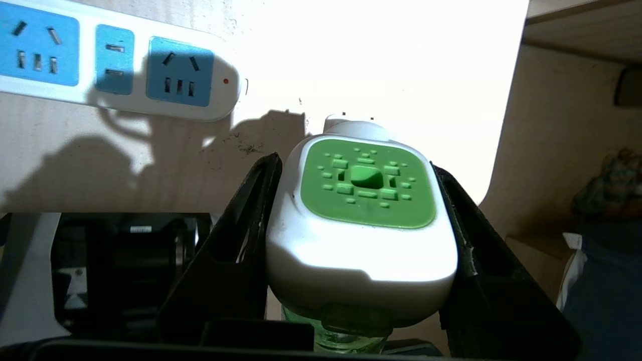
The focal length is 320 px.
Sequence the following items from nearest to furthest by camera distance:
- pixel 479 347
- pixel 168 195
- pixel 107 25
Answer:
pixel 479 347
pixel 107 25
pixel 168 195

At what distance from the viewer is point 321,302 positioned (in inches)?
2.86

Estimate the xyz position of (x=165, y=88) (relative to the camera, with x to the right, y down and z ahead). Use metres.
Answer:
(-0.098, -0.059, 0.205)

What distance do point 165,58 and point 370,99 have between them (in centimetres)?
15.2

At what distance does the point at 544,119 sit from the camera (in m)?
1.34

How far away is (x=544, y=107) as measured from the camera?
1.32m

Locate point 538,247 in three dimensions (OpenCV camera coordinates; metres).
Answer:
(0.869, 0.265, 1.268)

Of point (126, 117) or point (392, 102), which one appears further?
point (392, 102)

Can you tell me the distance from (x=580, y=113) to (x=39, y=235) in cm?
180.2

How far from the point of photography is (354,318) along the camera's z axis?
7.2 centimetres

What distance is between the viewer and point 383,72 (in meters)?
0.26

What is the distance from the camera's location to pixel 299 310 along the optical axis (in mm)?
76

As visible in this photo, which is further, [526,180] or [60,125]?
[526,180]

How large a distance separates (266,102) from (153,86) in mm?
74

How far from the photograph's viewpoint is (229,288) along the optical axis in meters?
0.07

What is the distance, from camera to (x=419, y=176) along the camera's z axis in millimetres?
87

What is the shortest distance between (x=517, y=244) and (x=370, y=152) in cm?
152.1
